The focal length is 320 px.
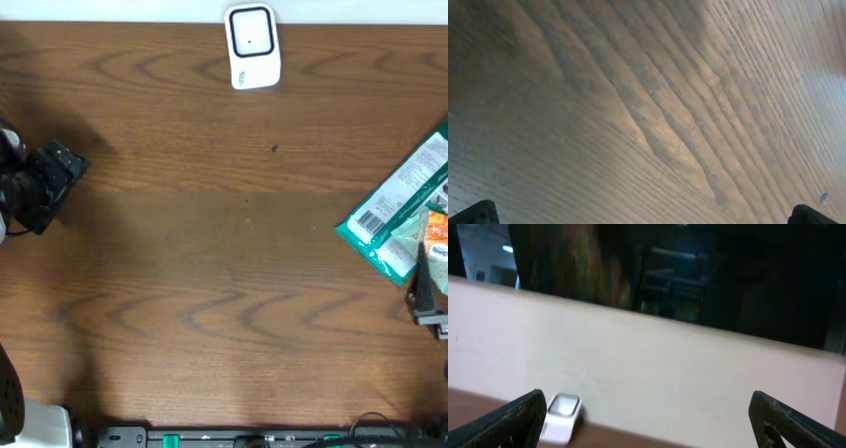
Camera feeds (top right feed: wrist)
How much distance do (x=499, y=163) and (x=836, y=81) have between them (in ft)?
1.042

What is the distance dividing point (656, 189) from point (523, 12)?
0.448 feet

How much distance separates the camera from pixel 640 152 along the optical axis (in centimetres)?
19.9

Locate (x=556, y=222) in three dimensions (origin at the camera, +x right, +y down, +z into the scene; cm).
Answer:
(-5.1, 6.2, 17.8)

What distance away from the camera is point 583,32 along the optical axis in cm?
16.0

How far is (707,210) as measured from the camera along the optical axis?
25.2 cm

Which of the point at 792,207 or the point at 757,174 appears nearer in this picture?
the point at 757,174

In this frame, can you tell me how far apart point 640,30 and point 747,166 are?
15.6cm

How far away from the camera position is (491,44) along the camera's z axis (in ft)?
0.450

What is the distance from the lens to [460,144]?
0.140m

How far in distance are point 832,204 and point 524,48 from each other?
404 millimetres

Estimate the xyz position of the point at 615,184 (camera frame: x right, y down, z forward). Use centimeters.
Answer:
(-1.9, 4.4, 19.4)

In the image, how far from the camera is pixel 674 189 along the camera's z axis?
22.4cm

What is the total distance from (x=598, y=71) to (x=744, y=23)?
0.118 m

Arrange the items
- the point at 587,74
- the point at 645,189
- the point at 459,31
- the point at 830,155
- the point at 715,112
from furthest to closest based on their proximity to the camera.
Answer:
the point at 830,155
the point at 715,112
the point at 645,189
the point at 587,74
the point at 459,31

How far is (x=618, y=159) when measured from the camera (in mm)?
191

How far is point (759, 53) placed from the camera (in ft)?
0.792

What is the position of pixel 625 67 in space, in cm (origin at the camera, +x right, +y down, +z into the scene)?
(-1.2, -2.5, 17.8)

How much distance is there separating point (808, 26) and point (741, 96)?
0.095 metres

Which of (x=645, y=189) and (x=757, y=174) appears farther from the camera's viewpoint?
(x=757, y=174)

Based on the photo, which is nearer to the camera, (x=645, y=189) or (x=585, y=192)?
(x=585, y=192)

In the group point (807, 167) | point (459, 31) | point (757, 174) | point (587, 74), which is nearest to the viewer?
point (459, 31)

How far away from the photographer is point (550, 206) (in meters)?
0.173
